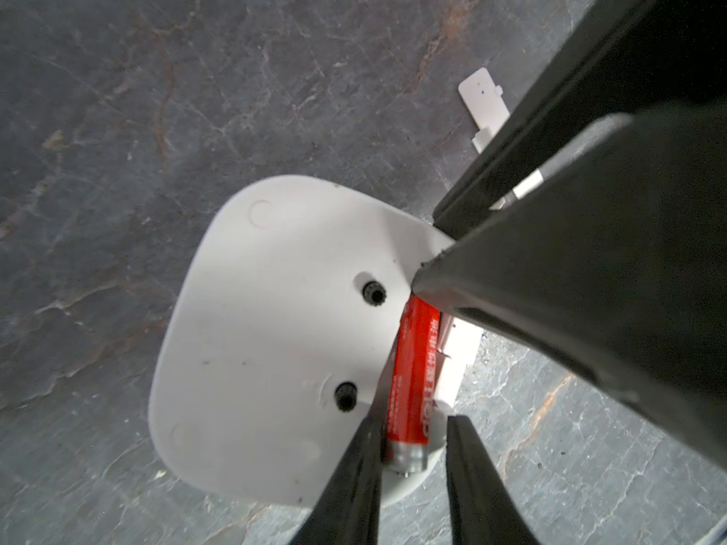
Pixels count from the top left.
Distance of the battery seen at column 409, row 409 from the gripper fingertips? 12 mm.
